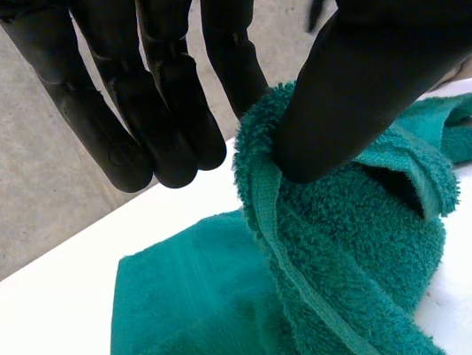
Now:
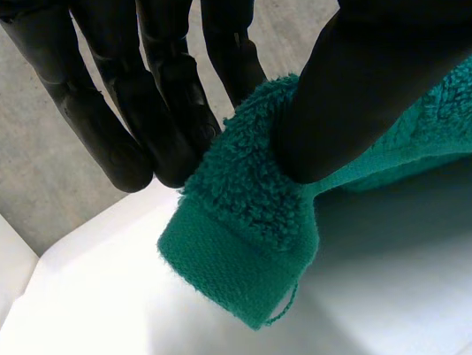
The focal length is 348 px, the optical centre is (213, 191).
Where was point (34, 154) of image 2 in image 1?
out of view
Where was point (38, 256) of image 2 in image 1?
out of view
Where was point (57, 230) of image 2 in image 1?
out of view
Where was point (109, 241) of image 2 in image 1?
out of view
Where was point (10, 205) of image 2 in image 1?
out of view
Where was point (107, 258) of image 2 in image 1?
out of view
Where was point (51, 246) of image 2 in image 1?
out of view
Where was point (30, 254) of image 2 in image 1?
out of view
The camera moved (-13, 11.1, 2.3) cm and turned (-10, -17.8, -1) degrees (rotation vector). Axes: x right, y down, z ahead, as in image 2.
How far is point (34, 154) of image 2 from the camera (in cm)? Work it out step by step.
Match in image 1: out of view, so can't triangulate
Depth ≈ 57.8 cm
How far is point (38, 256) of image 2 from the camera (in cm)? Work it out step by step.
Match in image 1: out of view, so can't triangulate
Depth ≈ 60.6 cm
